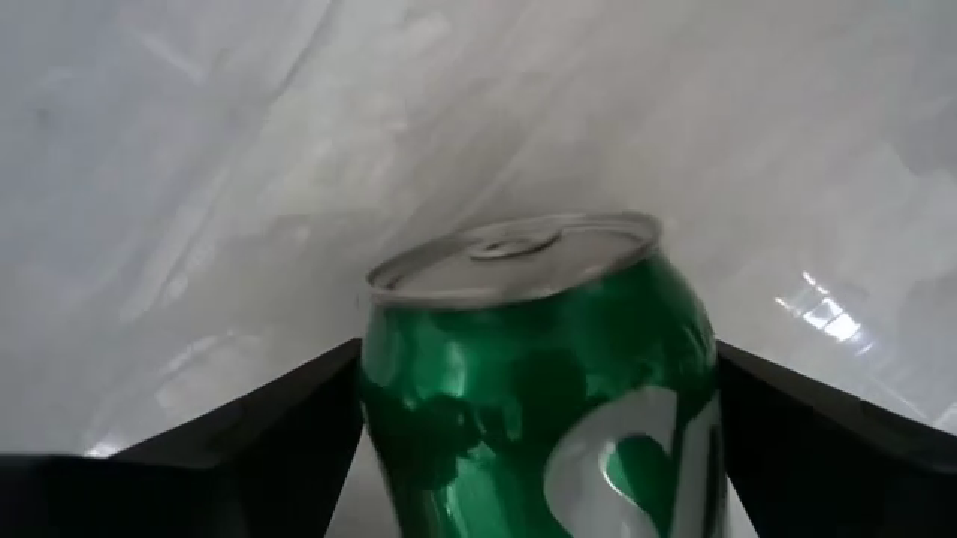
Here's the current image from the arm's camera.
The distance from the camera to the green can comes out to 7.2 cm.
